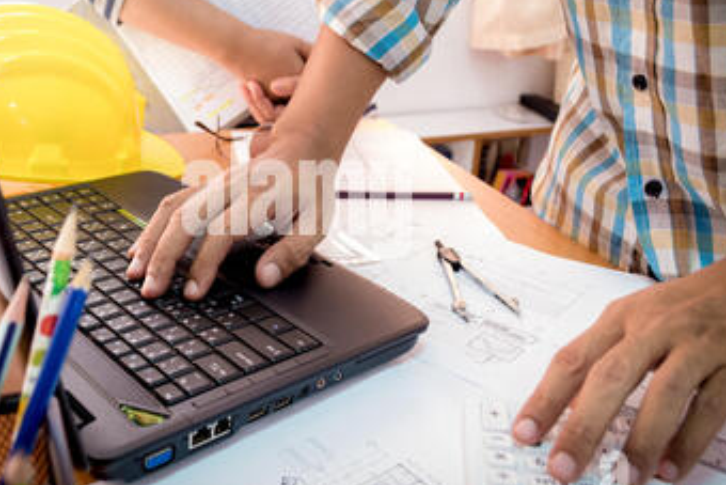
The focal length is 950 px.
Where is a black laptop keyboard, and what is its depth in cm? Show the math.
Location: (156, 323)
Edge pixels: (7, 208), (257, 370)
Size in the image = √((257 - 7)² + (370 - 208)²) = 298 px
Physical size ≈ 20.8 cm
Depth = focal length · physical size / size in the image = 950 · 20.8 / 298 = 66.3 cm
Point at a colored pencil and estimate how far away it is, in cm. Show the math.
Location: (50, 306)
Edge pixels: (18, 419), (75, 208)
Size in the image = √((75 - 18)² + (419 - 208)²) = 219 px
Physical size ≈ 10.3 cm
Depth = focal length · physical size / size in the image = 950 · 10.3 / 219 = 44.7 cm
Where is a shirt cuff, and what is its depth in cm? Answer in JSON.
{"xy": [370, 18], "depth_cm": 89.5}
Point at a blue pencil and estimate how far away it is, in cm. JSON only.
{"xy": [45, 379], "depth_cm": 44.6}
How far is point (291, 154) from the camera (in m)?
0.860
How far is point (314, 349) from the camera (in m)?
0.647
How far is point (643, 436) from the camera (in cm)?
56.9
